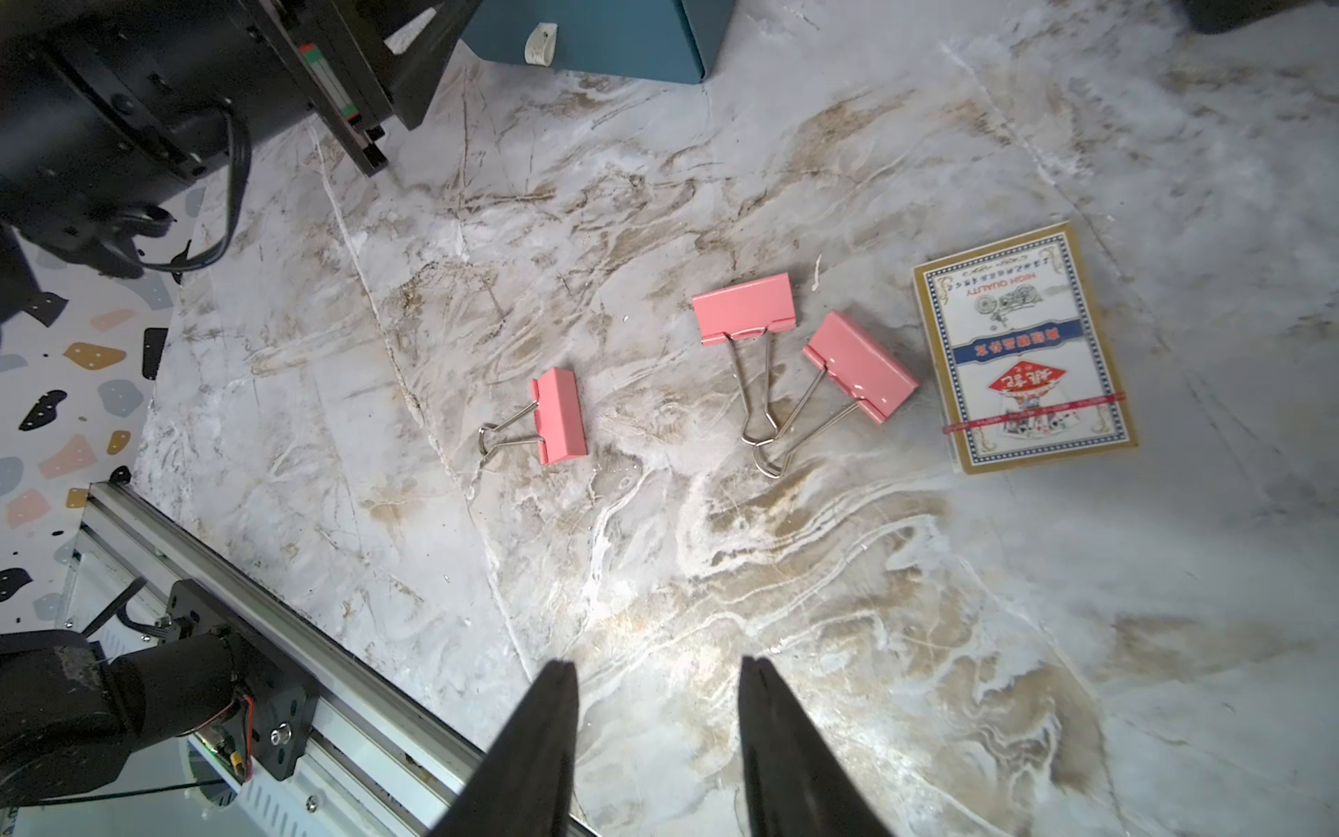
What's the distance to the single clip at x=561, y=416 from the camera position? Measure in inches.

10.7 inches

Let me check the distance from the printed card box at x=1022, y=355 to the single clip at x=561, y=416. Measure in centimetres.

22.2 centimetres

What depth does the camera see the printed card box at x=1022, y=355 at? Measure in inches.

7.6 inches

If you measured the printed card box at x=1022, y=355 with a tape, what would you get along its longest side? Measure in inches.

3.4 inches

